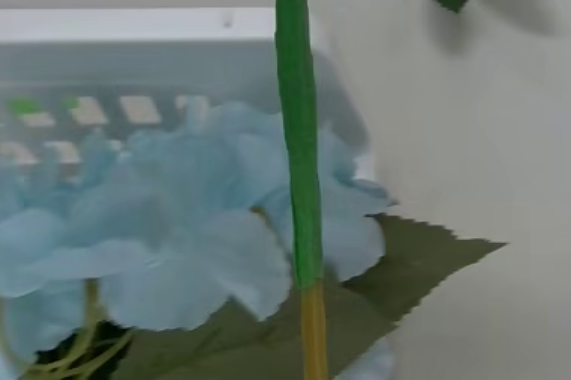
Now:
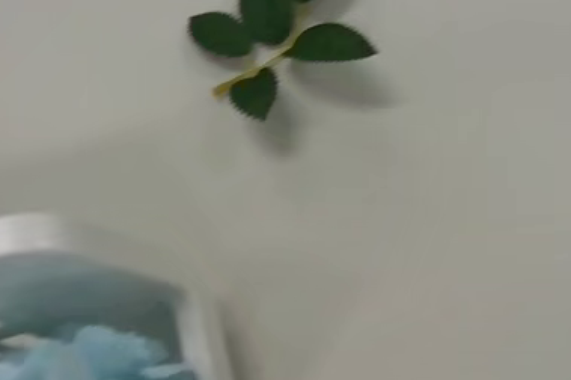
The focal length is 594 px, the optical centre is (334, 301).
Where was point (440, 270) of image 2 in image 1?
[569, 188]
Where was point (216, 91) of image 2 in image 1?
out of view
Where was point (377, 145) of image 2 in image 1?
[537, 66]
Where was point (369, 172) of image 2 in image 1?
[526, 88]
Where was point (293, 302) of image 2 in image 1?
[436, 183]
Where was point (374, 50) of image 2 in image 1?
out of view
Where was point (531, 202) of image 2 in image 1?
out of view
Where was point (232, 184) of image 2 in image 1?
[403, 67]
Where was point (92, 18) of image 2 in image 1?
out of view
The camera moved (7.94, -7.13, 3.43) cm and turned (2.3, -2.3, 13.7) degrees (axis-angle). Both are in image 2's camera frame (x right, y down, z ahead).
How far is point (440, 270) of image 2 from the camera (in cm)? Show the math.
Match in image 1: (569, 188)
Lens distortion: small
Corrected for the turn = (569, 188) rotated by (-2.3, 2.3, -13.7) degrees = (564, 155)
Disparity in x = 564 - 440 = 124 px
Pixels from centre = 564 - 334 = 230 px
Depth = (focal length × move right - pixels from centre × move ahead) / disparity = (594 × 7.94 - 230 × 3.43) / 124 = (4716.36 - 788.9) / 124 = 3927.46 / 124 = 31.7 cm
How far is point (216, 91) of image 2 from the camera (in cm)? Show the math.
Match in image 1: out of view, so can't triangulate
Depth by eye ≈ 33.8 cm
